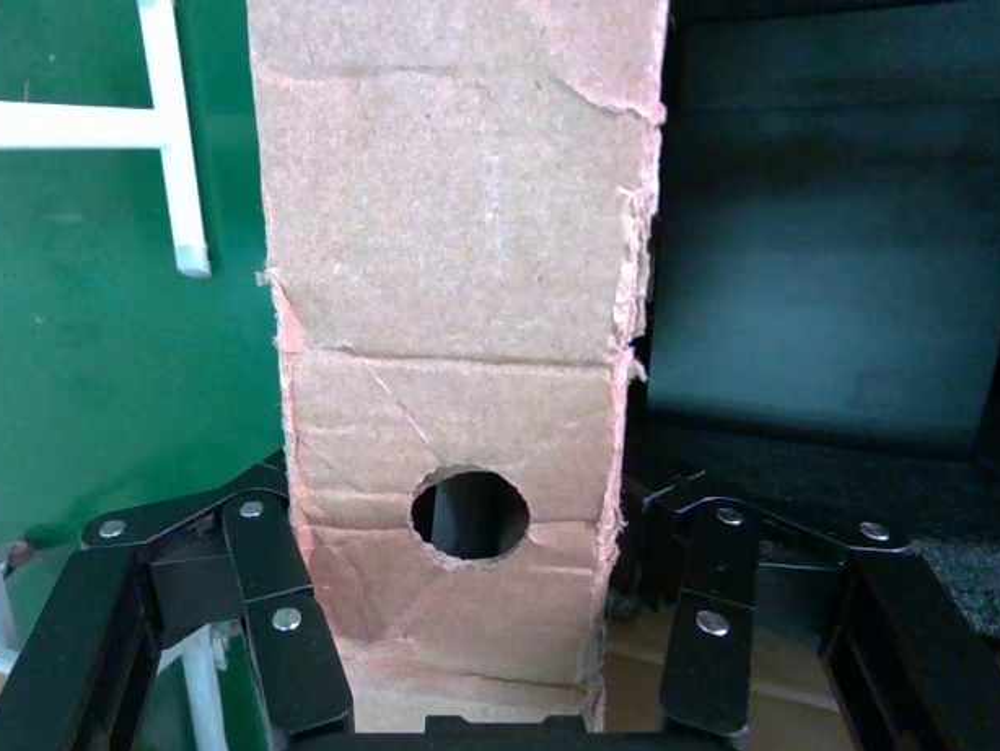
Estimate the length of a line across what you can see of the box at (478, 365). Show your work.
Actual span ≈ 5.4 cm
Edges: (279, 365), (629, 365)
Span in pixels = 629 - 279 = 350 px
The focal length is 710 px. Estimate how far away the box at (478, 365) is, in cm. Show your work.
Depth = focal length * actual span / span in pixels = 710 * 5.4 / 350 = 11.0 cm
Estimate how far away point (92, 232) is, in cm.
138.7
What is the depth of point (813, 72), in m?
0.317
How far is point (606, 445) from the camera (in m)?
0.108
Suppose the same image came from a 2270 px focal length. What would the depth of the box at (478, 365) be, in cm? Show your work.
Depth = focal length * actual span / span in pixels = 2270 * 5.4 / 350 = 35.0 cm
